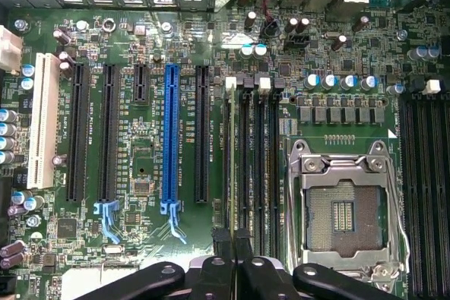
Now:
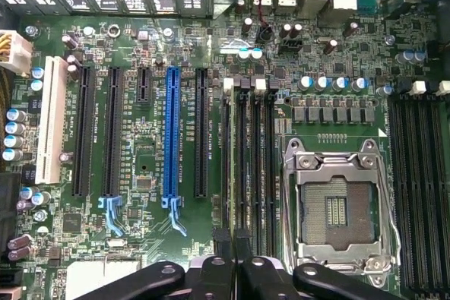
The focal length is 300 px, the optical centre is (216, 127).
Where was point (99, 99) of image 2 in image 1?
[94, 98]
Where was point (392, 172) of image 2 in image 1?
[402, 176]
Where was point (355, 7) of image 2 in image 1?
[367, 1]
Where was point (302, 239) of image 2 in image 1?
[306, 245]
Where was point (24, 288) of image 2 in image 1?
[18, 296]
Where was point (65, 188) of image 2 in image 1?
[59, 192]
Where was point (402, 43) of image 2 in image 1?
[415, 38]
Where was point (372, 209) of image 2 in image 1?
[380, 214]
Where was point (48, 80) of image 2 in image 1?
[39, 79]
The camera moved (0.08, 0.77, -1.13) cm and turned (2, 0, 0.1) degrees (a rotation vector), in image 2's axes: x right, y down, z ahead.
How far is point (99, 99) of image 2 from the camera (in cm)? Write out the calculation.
In image 1: (94, 98)
Lens distortion: small
With the camera's turn undone = (94, 98) rotated by (-2, 0, -0.1) degrees = (94, 109)
Disparity in y = 109 - 99 = 10 px
Pixels from centre = 109 - 127 = -18 px
Depth = (focal length * move down - pixels from centre * move ahead) / disparity = (300 * 0.77 - (-18) * (-1.13)) / 10 = (231 - 20.34) / 10 = 210.66 / 10 = 21.1 cm
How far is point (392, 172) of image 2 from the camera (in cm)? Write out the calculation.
In image 1: (402, 176)
Lens distortion: small
With the camera's turn undone = (402, 176) rotated by (-2, 0, -0.1) degrees = (403, 186)
Disparity in y = 186 - 172 = 14 px
Pixels from centre = 186 - 127 = 59 px
Depth = (focal length * move down - pixels from centre * move ahead) / disparity = (300 * 0.77 - 59 * (-1.13)) / 14 = (231 - (-66.67)) / 14 = 297.67 / 14 = 21.3 cm
